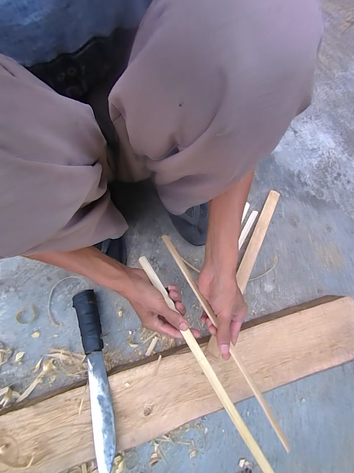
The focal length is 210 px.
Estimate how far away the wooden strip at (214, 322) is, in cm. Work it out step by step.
Opposite edges: (164, 234), (289, 450)
Real size: about 42.2 cm
Size in the image = sqrt((289 - 164)^2 + (450 - 234)^2) = 250 px
Distance = focal length * real size / size in the image = 210 * 42.2 / 250 = 35.4 cm
